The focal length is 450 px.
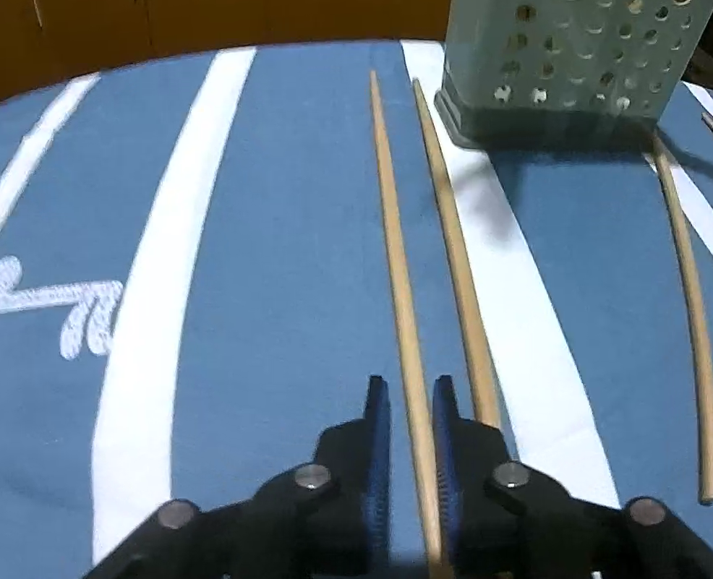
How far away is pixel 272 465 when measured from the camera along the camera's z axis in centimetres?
12.1

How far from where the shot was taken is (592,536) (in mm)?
61

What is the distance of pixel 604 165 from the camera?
0.684ft

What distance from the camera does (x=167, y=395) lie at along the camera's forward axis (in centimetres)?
13.4

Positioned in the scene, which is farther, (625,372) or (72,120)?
(72,120)

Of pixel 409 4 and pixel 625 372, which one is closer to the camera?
pixel 625 372

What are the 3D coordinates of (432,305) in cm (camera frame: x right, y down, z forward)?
(2.7, 0.6, 15.5)

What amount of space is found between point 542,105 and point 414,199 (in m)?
0.086

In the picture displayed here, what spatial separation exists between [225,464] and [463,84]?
189mm

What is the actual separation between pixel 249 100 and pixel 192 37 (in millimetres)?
1239

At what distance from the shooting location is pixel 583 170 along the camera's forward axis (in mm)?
204

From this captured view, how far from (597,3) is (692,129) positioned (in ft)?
0.584

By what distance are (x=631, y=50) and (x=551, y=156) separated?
74mm

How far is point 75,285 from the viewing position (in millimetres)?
162

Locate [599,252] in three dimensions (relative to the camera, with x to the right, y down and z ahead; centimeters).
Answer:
(10.4, -1.6, 17.0)

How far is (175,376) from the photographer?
13.8cm

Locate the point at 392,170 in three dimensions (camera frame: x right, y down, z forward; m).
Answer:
(0.016, -0.055, 0.198)

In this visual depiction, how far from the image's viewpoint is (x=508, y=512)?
0.070 m

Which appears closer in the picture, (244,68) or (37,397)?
(37,397)

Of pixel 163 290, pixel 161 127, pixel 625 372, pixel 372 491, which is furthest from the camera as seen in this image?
pixel 161 127

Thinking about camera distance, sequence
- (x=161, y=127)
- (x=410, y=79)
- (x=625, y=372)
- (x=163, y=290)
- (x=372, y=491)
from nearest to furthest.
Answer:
(x=372, y=491) < (x=625, y=372) < (x=163, y=290) < (x=161, y=127) < (x=410, y=79)

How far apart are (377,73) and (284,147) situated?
9.6 cm

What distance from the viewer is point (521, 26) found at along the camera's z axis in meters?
0.158
